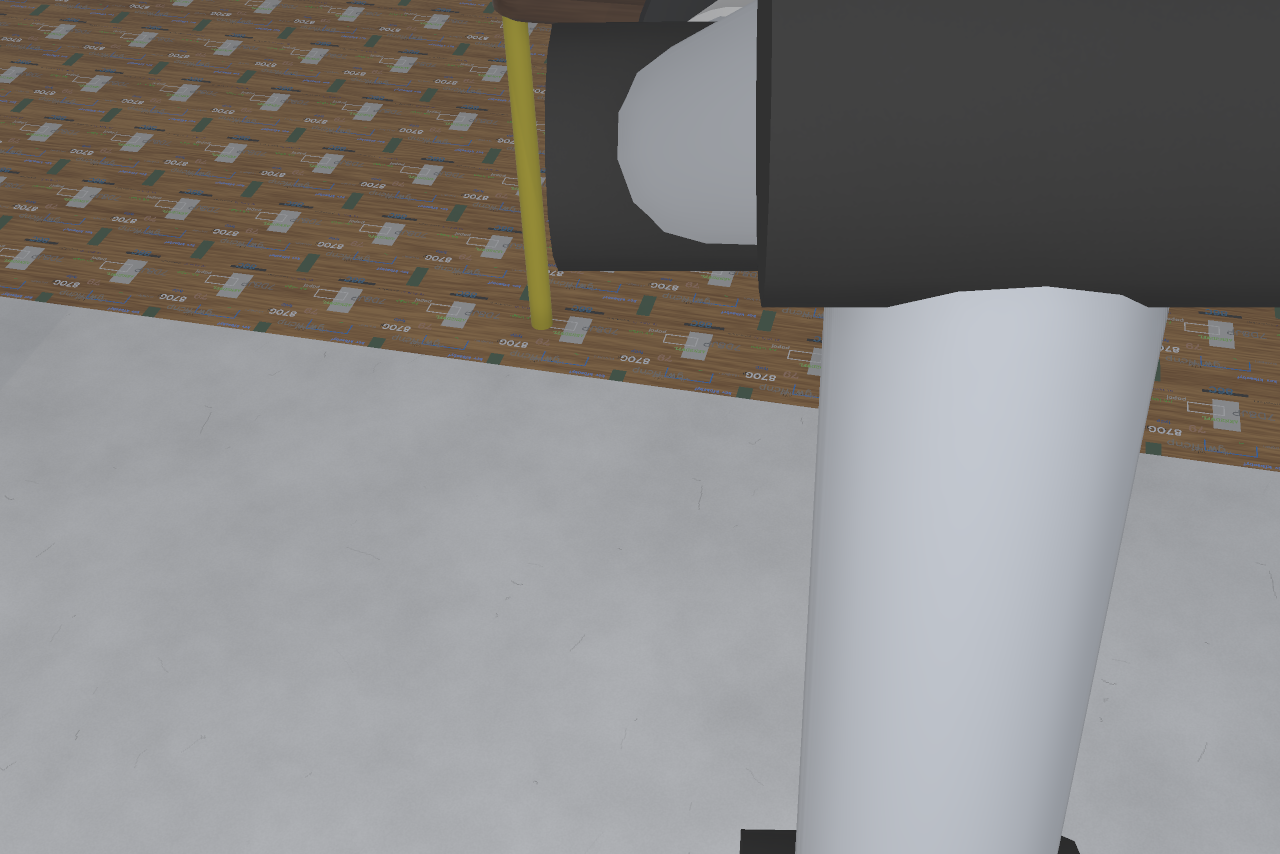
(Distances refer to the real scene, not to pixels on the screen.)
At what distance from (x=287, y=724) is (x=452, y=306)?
4.814 feet

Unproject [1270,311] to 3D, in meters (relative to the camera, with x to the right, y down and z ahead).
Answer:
(0.811, -0.149, 1.934)

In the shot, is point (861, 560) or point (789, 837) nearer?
point (861, 560)

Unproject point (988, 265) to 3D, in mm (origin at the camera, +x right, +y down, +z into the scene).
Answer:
(48, -22, 209)

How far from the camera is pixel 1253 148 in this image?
0.19m

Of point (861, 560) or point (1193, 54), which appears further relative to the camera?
point (861, 560)

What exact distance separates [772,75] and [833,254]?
2.8cm

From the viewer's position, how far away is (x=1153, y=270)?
0.685 feet

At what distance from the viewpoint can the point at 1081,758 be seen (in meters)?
0.53

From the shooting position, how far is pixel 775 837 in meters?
0.35

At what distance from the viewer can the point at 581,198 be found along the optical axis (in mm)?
409

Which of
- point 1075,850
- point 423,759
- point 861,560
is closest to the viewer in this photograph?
point 861,560

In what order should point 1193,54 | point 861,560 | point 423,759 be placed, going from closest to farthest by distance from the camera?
1. point 1193,54
2. point 861,560
3. point 423,759

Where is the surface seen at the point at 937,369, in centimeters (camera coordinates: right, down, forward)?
(4.5, -0.9, 22.7)

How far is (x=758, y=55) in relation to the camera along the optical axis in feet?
0.82

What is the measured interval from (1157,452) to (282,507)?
1328 millimetres

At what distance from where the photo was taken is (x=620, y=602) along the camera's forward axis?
1.958 ft

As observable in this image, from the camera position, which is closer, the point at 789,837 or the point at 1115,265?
the point at 1115,265

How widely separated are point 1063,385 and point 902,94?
58 mm

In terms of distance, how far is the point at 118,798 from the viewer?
0.53m

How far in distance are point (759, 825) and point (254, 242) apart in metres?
1.75

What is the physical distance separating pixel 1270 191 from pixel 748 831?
21.9cm

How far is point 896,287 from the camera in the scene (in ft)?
0.71
